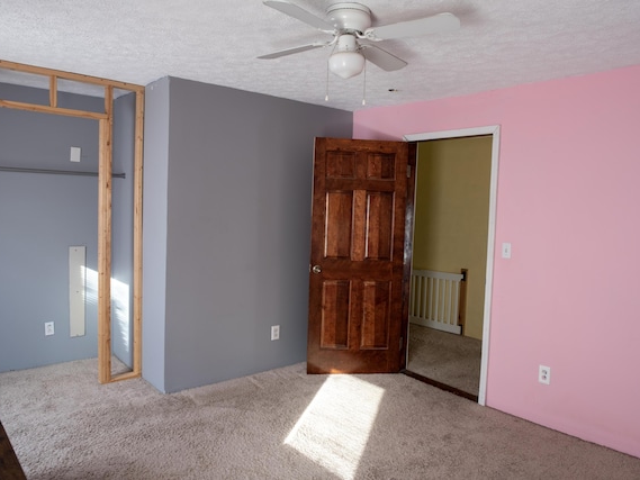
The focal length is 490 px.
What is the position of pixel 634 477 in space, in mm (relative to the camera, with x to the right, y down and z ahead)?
(1673, 1261, 2596)

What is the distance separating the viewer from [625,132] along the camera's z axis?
2.80 metres

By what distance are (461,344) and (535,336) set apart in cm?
177

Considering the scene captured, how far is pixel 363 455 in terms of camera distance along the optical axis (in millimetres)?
2740

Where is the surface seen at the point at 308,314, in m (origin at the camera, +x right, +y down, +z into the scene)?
(-0.09, 0.60, 4.00)

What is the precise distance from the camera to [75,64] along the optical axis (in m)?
3.13

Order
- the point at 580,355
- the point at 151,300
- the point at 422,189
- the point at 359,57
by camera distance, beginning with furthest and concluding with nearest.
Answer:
the point at 422,189 > the point at 151,300 > the point at 580,355 > the point at 359,57

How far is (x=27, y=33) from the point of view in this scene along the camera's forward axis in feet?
8.33

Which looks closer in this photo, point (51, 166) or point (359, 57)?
point (359, 57)

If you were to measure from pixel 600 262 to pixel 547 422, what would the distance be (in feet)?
3.58

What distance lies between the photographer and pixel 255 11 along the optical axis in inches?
84.2

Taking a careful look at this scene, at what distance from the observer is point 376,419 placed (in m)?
3.20

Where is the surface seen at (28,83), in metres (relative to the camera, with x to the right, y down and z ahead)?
(-2.16, -1.16, 3.67)

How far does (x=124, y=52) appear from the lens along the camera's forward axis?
282 centimetres

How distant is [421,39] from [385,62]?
0.25m

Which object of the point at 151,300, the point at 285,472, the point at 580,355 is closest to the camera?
the point at 285,472

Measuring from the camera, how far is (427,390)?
3.71 meters

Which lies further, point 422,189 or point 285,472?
point 422,189

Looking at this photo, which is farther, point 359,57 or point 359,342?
point 359,342

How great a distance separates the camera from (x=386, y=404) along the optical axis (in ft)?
11.3

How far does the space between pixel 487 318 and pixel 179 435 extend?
7.12 feet

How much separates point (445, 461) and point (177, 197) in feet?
7.84

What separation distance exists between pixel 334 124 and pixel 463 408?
2.54 meters
